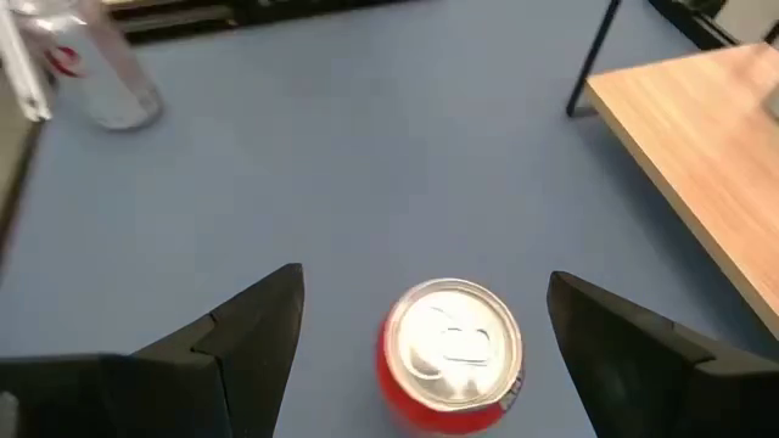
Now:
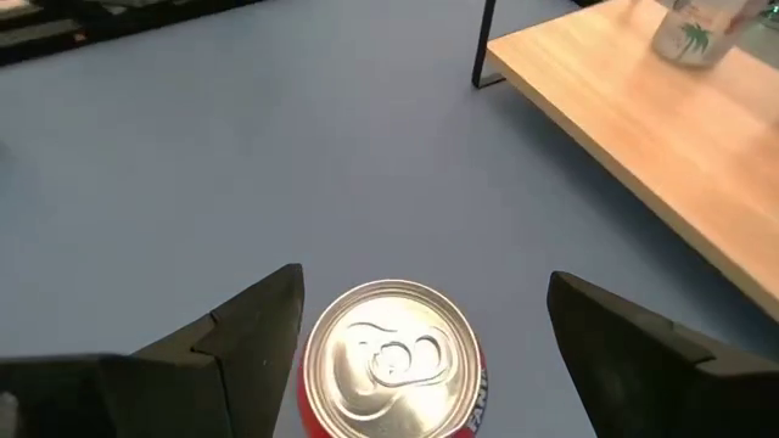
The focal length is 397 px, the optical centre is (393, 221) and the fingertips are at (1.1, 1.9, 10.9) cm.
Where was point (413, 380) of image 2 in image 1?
[466, 359]
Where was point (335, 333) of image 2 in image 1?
[410, 315]
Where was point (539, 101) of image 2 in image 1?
[629, 143]
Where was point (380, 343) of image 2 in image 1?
[445, 327]
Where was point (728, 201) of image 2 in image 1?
out of view
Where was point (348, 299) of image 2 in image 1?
[423, 290]
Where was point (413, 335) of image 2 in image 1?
[470, 325]
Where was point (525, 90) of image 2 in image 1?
[616, 130]
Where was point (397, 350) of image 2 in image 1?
[457, 335]
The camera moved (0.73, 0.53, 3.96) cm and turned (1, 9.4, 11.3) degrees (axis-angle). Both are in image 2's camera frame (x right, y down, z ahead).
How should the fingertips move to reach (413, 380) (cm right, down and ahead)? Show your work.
Match in image 1: (466, 359)
Lens distortion: small
Corrected for the turn = (466, 359) rotated by (-1, -9.4, -11.3) degrees = (426, 353)
Disparity in y = 353 - 380 = -27 px
Pixels from centre = 353 - 221 = 132 px
Depth = (focal length * move down - pixels from centre * move ahead) / disparity = (397 * 0.53 - 132 * 3.96) / (-27) = (210.41 - 522.72) / (-27) = -312.31 / (-27) = 11.6 cm
Right of the camera = (x - centre x) * depth / focal length = (413 - 393) * 11.6 / 397 = 0.6 cm
Down from the camera = (y - centre y) * depth / focal length = (380 - 221) * 11.6 / 397 = 4.6 cm
From the fingertips = (right, down, depth) - fingertips = (0.6, 4.6, 11.6) - (1.1, 1.9, 10.9) = (-0.5, 2.7, 0.7) cm
Between the fingers? no
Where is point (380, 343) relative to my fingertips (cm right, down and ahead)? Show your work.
Match in image 1: (445, 327)
Lens distortion: small
Corrected for the turn = (445, 327) rotated by (-1, -9.4, -11.3) degrees = (400, 327)
Disparity in x = 400 - 380 = 20 px
Pixels from centre = 400 - 393 = 7 px
Depth = (focal length * move right - pixels from centre * move ahead) / disparity = (397 * 0.73 - 7 * 3.96) / 20 = (289.81 - 27.72) / 20 = 262.09 / 20 = 13.1 cm
Right of the camera = (x - centre x) * depth / focal length = (380 - 393) * 13.1 / 397 = -0.4 cm
Down from the camera = (y - centre y) * depth / focal length = (343 - 221) * 13.1 / 397 = 4.0 cm
From the fingertips = (right, down, depth) - fingertips = (-0.4, 4.0, 13.1) - (1.1, 1.9, 10.9) = (-1.5, 2.1, 2.2) cm
Between the fingers? no
